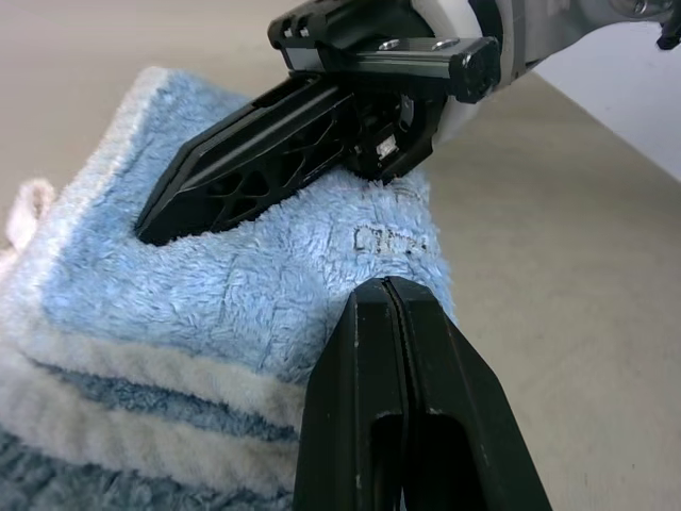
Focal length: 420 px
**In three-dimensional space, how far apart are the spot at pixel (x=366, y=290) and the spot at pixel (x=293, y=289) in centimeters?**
Looks like 1.9 centimeters.

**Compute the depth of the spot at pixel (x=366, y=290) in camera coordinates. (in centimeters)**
9.1 centimeters or so.

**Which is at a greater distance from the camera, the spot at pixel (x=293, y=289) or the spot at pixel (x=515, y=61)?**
My answer is the spot at pixel (x=515, y=61).

